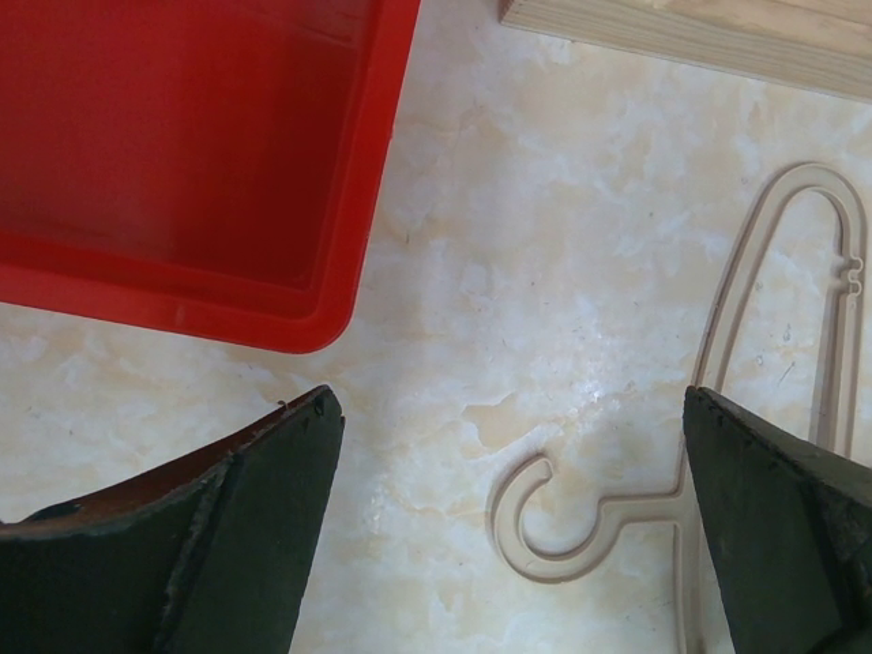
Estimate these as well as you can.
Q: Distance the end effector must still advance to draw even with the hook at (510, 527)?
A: Looks like 4.6 centimetres.
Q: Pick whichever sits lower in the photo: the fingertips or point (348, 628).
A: Point (348, 628) is lower in the photo.
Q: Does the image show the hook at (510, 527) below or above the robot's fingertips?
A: The hook at (510, 527) appears below the robot's fingertips in the image.
